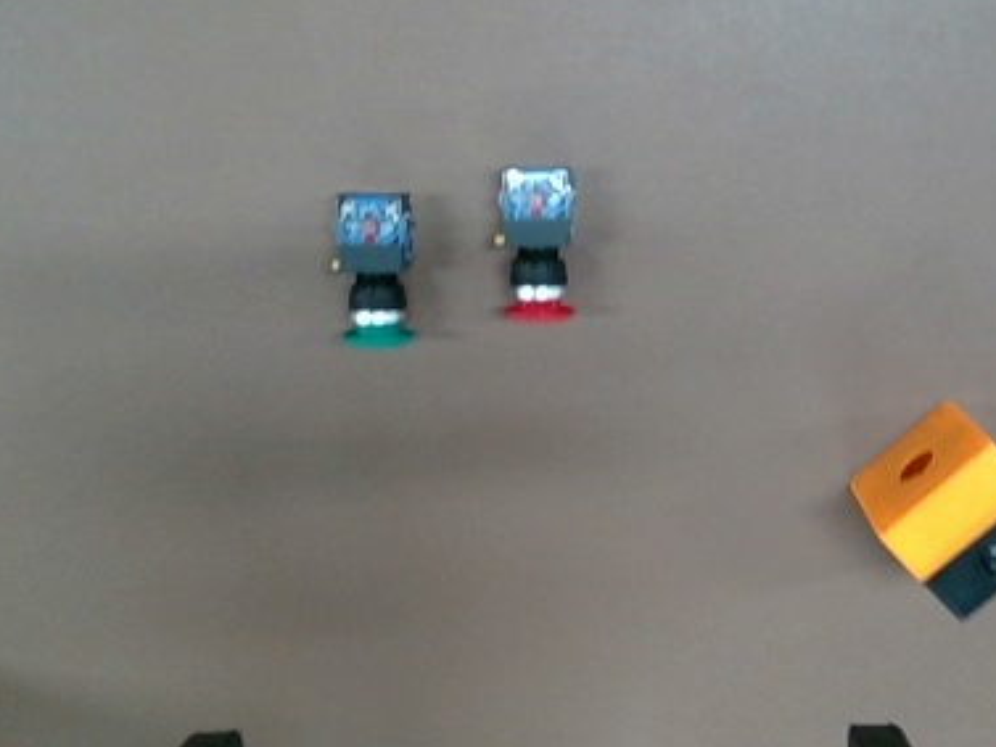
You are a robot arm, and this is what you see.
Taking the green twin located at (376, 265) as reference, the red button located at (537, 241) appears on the right side in the photo.
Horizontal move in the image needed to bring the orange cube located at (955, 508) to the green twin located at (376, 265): left.
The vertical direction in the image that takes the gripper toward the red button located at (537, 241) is up.
